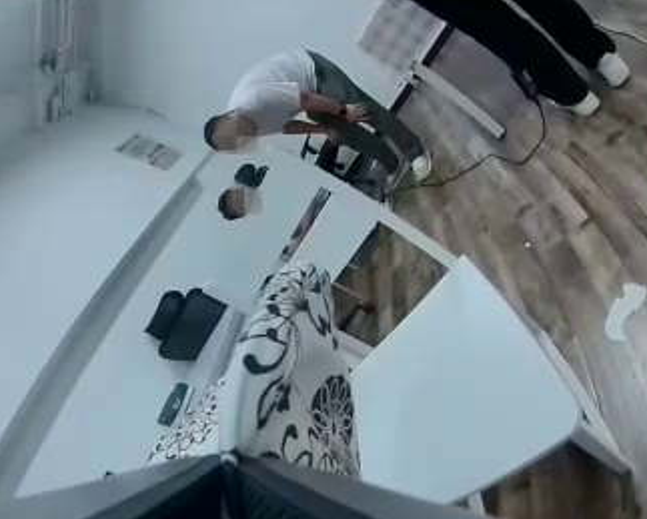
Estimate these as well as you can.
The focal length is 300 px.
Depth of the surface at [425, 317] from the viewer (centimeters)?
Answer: 59.5 cm.
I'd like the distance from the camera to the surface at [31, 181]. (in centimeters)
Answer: 156.3 cm.
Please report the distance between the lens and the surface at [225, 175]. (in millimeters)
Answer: 2770 mm.
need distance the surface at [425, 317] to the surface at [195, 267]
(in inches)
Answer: 68.7 in.
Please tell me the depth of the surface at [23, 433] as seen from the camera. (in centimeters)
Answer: 77.8 cm.
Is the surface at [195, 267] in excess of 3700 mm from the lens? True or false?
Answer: False.
